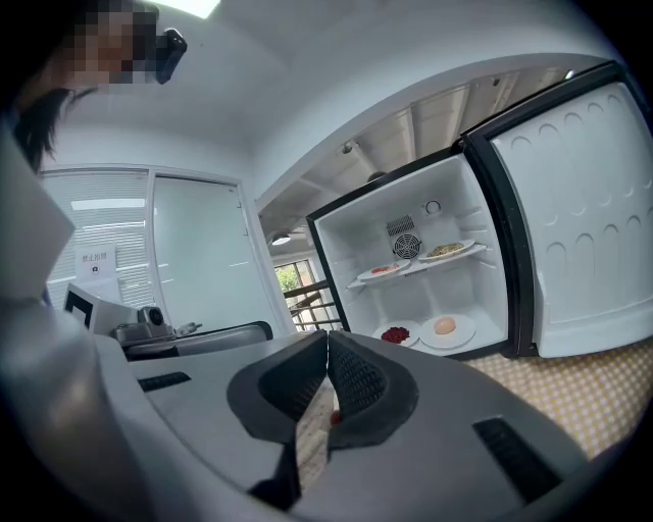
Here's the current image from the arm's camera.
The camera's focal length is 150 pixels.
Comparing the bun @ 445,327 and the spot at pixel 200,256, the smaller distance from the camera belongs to the bun @ 445,327.
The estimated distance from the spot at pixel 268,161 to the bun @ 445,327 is 2.05 meters.
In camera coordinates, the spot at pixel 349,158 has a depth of 3.39 meters.
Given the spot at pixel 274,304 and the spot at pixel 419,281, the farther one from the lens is the spot at pixel 274,304.
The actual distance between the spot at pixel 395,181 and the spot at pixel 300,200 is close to 4.51 meters.
